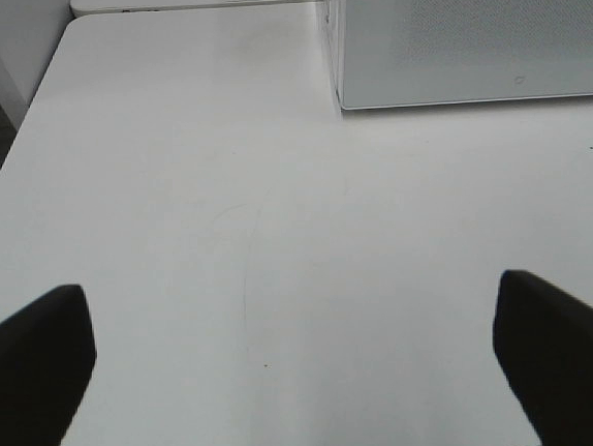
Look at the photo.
Which lies at the greater depth: pixel x=26, y=417 or pixel x=220, y=4?
Answer: Pixel x=220, y=4.
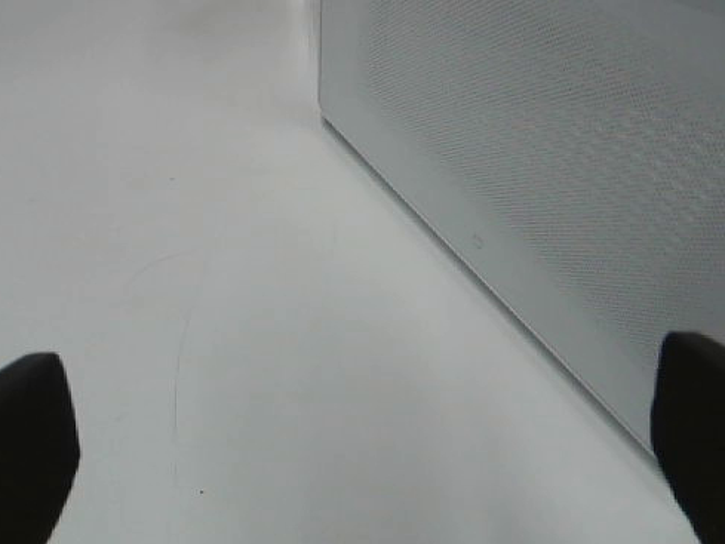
Which lies at the greater depth: pixel x=169, y=2 or pixel x=512, y=97?
Answer: Pixel x=169, y=2.
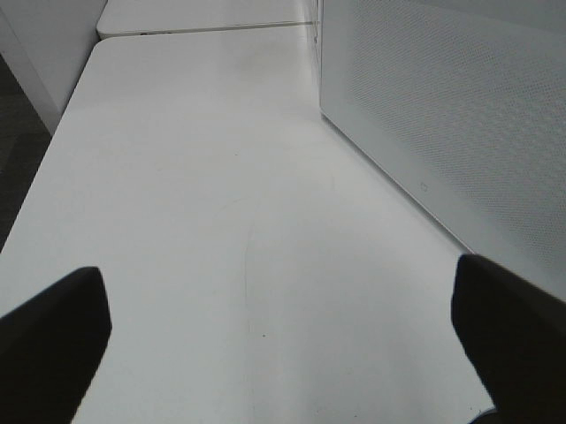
Which lies at the greater depth: pixel x=29, y=153 or pixel x=412, y=291?
Answer: Pixel x=29, y=153.
